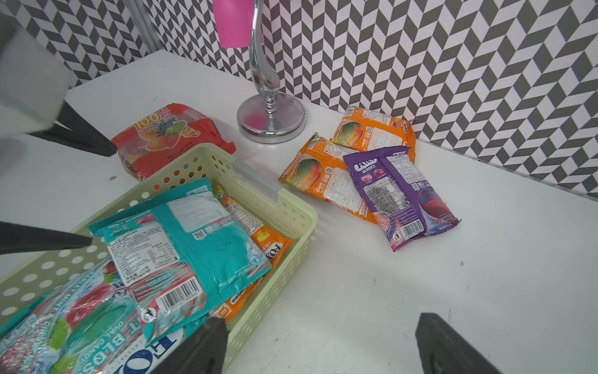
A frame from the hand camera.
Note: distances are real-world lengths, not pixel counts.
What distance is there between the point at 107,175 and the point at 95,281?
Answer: 8.4 in
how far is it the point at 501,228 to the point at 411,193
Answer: 6.4 in
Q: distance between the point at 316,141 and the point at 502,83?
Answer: 12.4 in
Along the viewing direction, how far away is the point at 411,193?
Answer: 13.6 in
